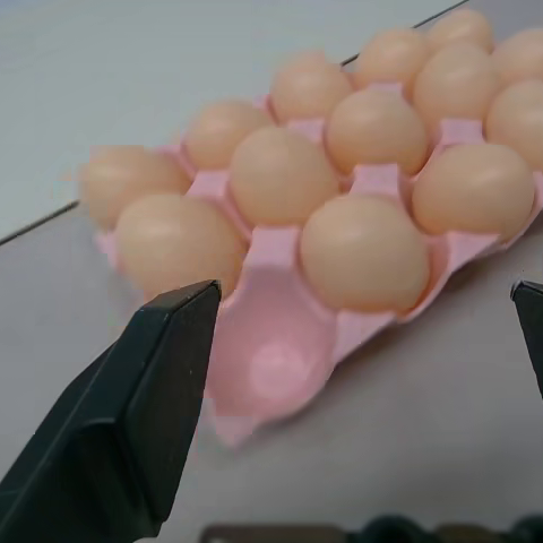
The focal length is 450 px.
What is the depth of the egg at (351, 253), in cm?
14.4
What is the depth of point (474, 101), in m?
0.182
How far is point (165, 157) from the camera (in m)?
0.178
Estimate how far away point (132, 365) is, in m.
0.066
